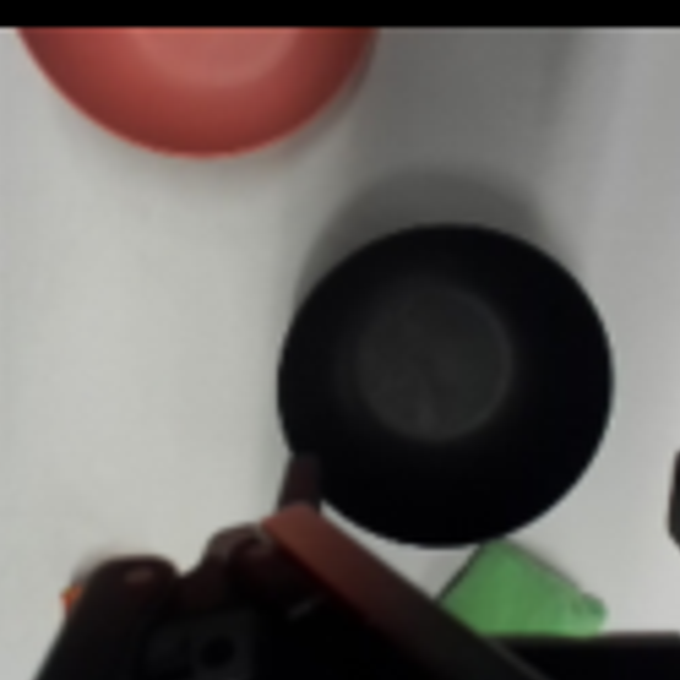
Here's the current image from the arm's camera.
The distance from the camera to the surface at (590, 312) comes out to 13.3 in.
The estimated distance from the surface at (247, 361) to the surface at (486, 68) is 8.5 in.
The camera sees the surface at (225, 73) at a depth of 14.7 in.
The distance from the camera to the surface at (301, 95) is 13.9 in.
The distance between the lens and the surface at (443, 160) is 15.0 in.
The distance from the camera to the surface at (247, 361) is 15.8 in.
